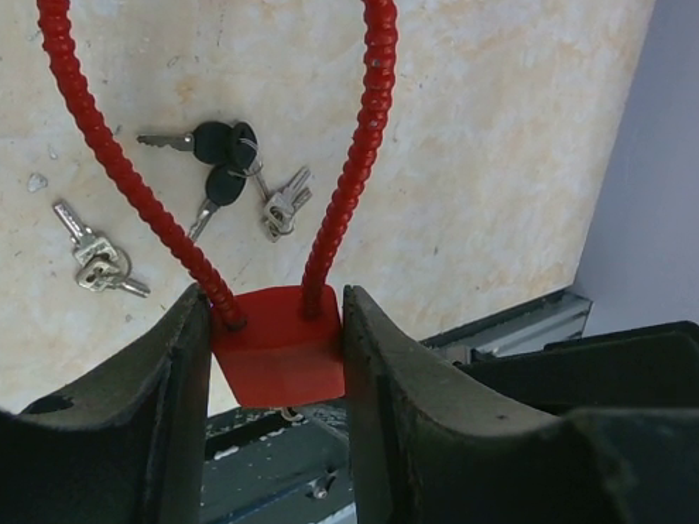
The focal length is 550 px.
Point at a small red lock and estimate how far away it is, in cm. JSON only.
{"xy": [280, 362], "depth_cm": 14.0}
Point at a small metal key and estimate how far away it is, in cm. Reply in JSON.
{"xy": [105, 263], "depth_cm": 27.0}
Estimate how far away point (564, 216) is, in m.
0.576
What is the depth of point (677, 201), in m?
0.587
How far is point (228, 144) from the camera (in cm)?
29.0
